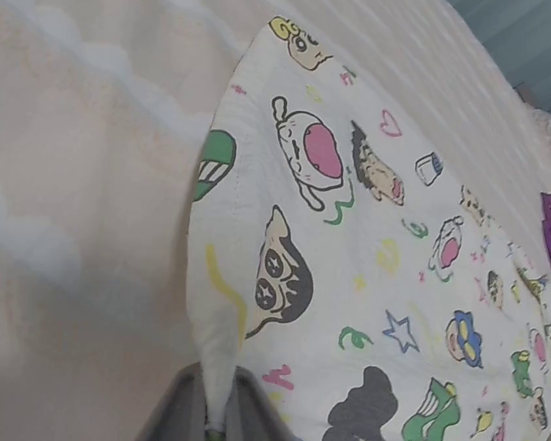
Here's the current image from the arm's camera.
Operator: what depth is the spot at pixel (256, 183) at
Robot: 12.8 cm, roughly.
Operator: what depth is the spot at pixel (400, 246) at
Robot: 19.0 cm, roughly.
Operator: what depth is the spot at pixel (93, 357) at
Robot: 8.7 cm, roughly.
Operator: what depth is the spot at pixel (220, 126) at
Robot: 14.0 cm, roughly.
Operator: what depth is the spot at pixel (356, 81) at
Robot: 22.2 cm, roughly.
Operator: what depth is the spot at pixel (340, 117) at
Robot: 19.6 cm, roughly.
